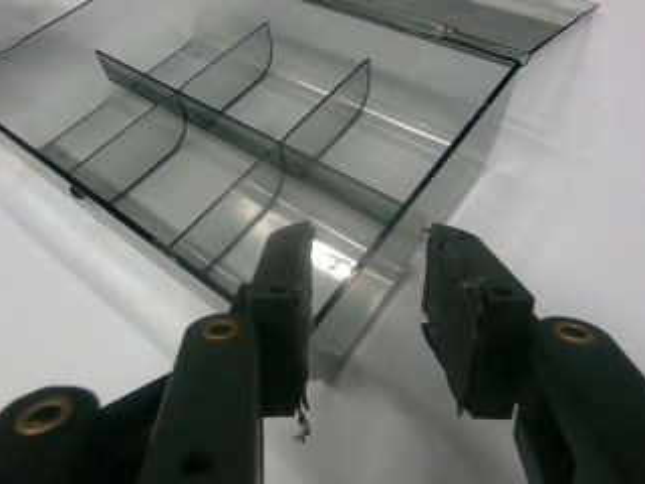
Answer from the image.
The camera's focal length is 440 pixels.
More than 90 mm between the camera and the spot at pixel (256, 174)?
Yes
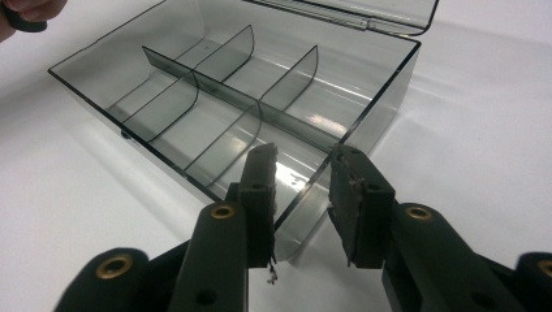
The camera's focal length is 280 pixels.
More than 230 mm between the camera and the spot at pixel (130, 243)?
No
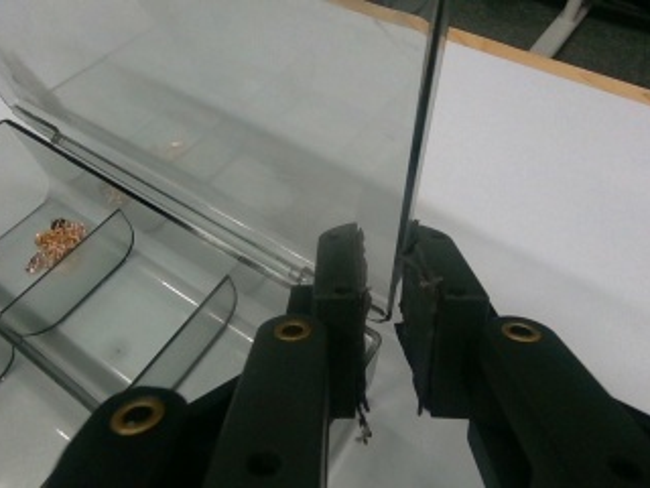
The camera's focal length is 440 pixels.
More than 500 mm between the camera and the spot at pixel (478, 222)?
No
